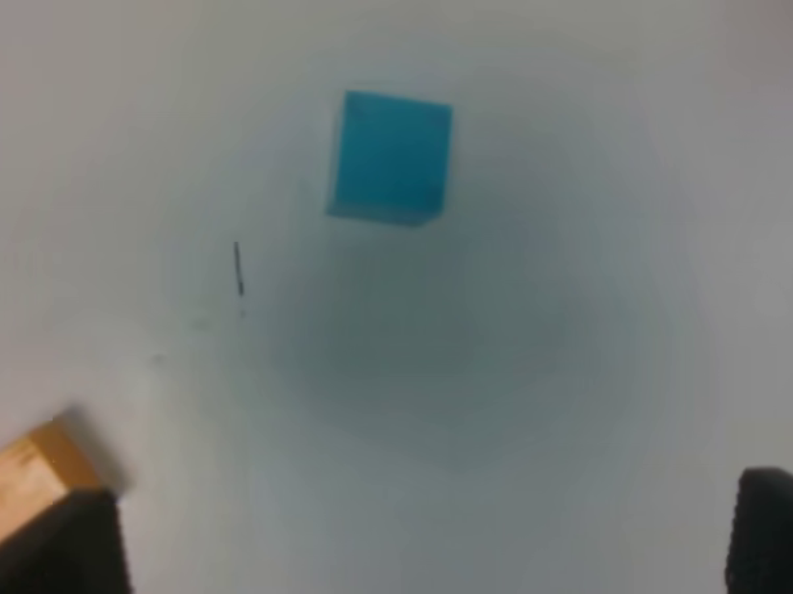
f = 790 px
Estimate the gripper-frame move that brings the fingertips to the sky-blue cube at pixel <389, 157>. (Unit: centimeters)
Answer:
0.3 centimeters left / 1.9 centimeters up / 19.0 centimeters forward
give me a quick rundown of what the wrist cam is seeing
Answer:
The camera is looking down at a pale, mostly empty surface with a blue block toward the top and part of an orange block at the lower left. There's a short dark line marked on the surface between them. Dark shapes, probably the gripper's fingers, poke in at the two bottom corners.
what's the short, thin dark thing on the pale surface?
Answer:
It looks like a pen mark or scratch on the surface.
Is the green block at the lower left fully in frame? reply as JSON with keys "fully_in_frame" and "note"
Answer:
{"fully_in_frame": false, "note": "The block at the lower left is orange, not green, and it's cut off by the left edge."}
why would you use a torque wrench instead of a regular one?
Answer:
A torque wrench lets you tighten a bolt to a set torque, so you don't leave it loose or overtighten it.
